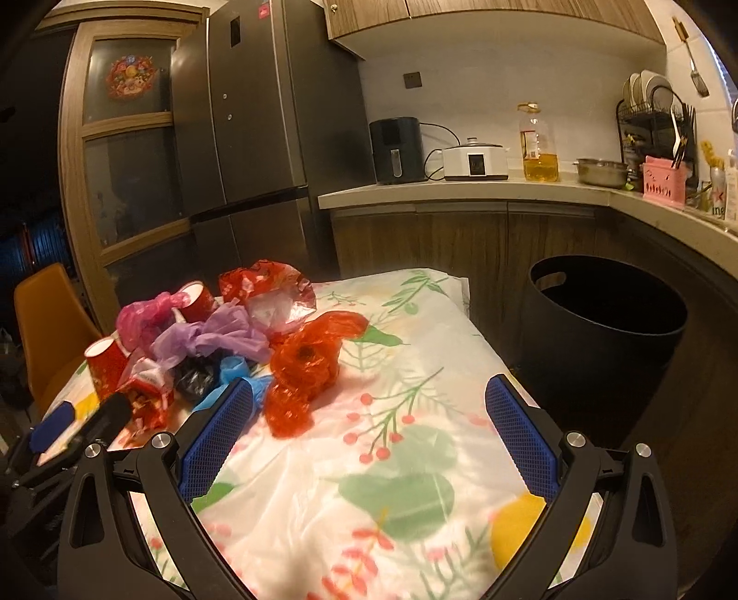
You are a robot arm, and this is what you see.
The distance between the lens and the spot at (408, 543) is 13.5 cm.
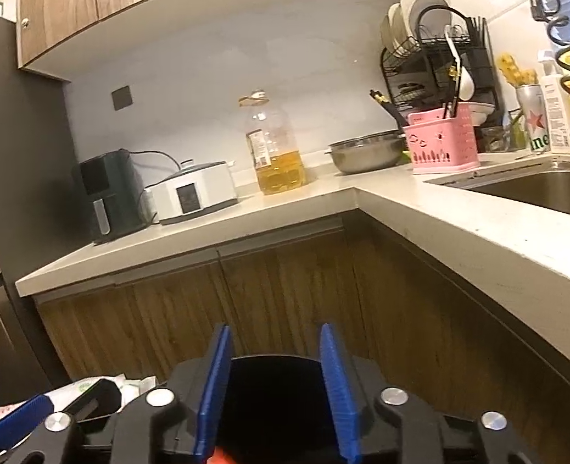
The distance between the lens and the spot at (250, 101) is 103.9 cm.
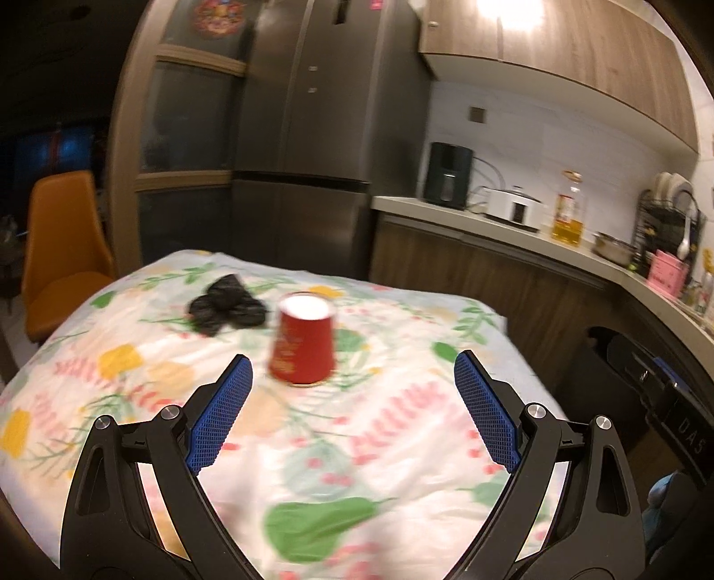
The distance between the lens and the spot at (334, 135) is 84.8 cm.
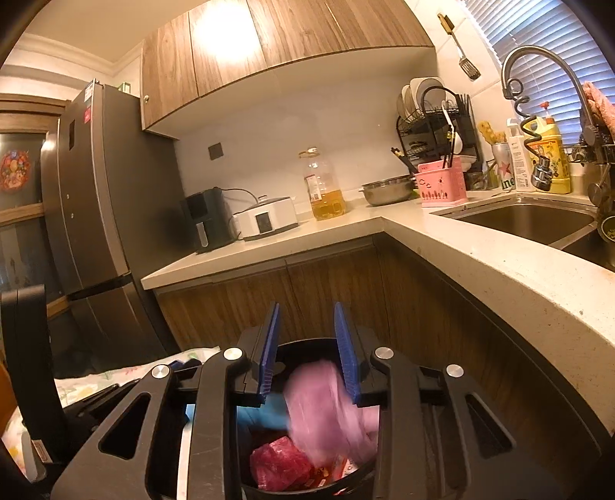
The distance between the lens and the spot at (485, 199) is 55.3 cm.
